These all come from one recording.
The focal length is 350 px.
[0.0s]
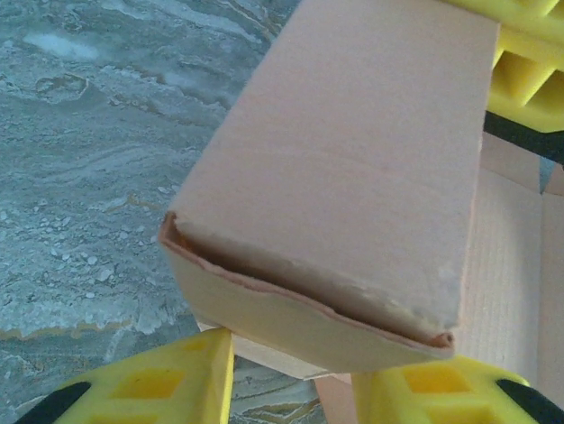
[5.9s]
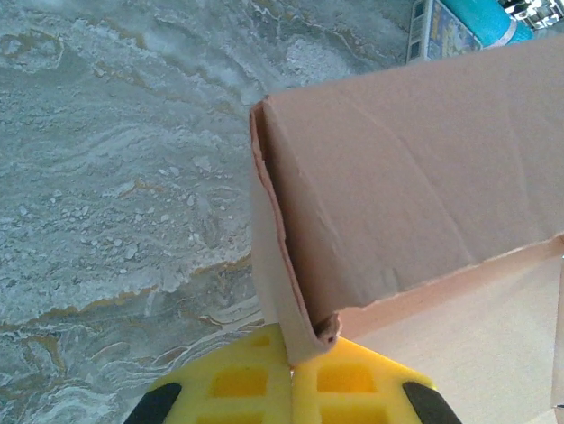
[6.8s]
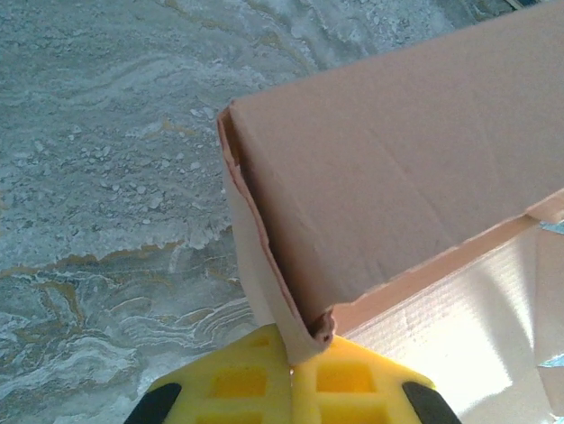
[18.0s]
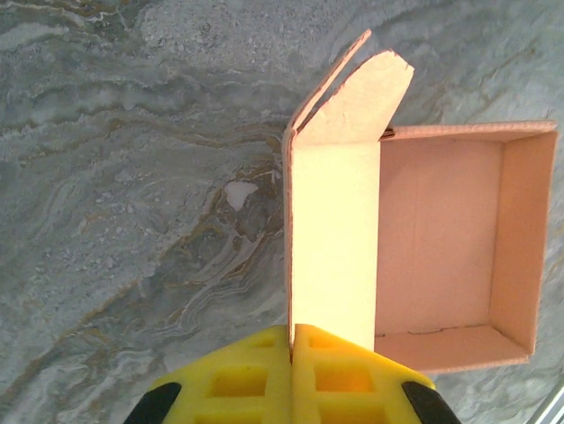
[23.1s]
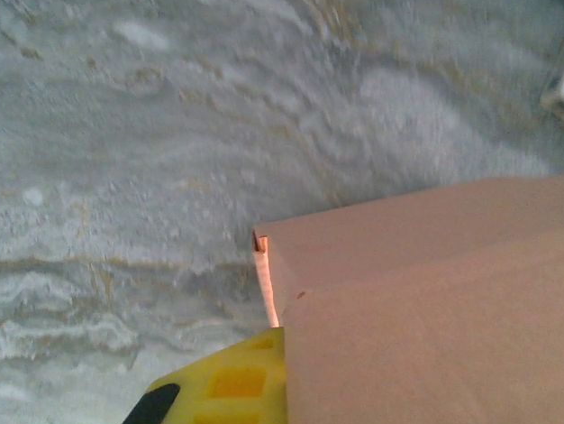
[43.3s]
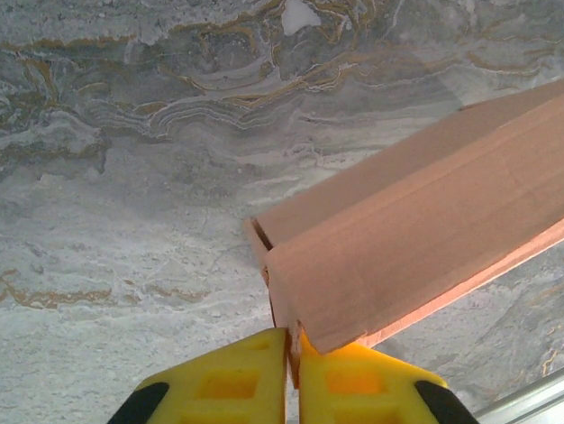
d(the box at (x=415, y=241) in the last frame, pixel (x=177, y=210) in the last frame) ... 0.144 m.
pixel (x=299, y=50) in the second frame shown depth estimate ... 0.227 m.
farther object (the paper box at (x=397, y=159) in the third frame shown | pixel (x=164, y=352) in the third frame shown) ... Pixel (x=164, y=352) in the third frame shown.
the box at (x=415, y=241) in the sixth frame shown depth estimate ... 0.087 m.
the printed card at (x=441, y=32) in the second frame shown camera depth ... 0.292 m.
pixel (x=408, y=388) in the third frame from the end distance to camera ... 0.060 m.
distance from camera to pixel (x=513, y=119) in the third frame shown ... 0.069 m.
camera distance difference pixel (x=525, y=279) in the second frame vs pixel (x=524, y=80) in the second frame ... 0.090 m.
